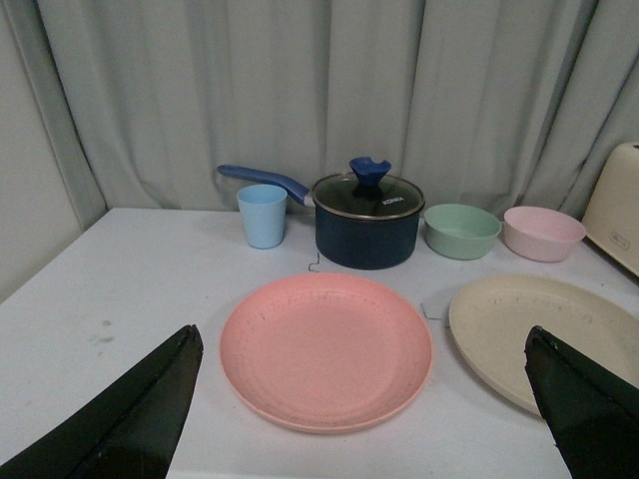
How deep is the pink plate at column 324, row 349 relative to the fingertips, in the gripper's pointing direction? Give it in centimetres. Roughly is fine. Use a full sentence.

The approach-axis offset between the TCP and the pink plate at column 324, row 349 is 25 cm.

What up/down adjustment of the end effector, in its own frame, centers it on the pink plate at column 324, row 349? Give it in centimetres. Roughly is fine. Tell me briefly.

Move 25 cm down.

